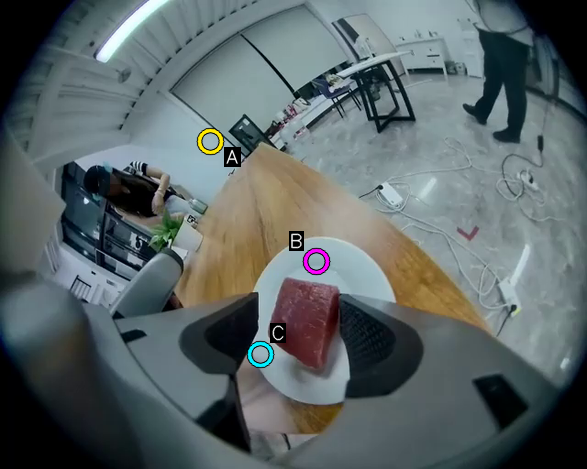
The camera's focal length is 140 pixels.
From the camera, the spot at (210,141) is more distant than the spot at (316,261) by 2073mm.
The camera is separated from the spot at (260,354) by 119mm.
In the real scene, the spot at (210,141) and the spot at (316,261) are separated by 3230mm, point to point.
